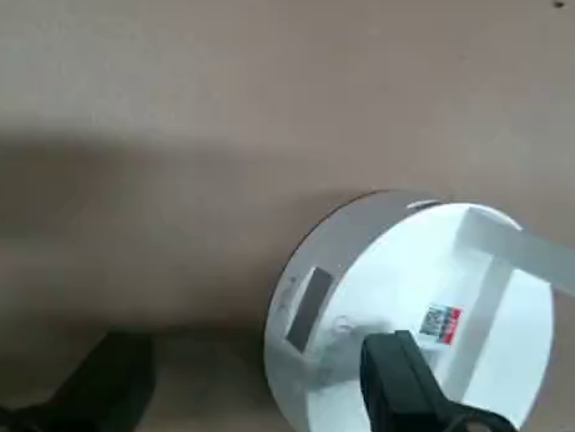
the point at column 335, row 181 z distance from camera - 19.4 cm
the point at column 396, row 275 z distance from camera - 16.7 cm
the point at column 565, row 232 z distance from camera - 25.7 cm
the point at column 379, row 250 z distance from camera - 16.3 cm
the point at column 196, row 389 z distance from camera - 18.4 cm
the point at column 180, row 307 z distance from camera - 17.6 cm
